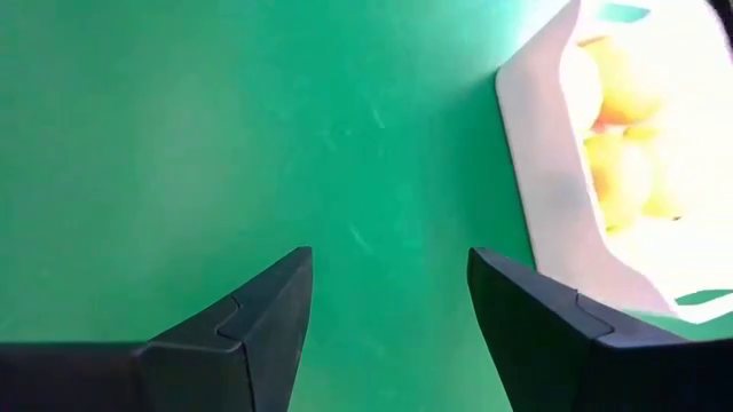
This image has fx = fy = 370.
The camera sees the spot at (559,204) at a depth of 9.1 inches.
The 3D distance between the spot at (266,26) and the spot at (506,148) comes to 7.0 inches.
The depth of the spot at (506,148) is 10.4 inches.
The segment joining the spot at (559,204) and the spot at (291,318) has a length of 8.1 inches.
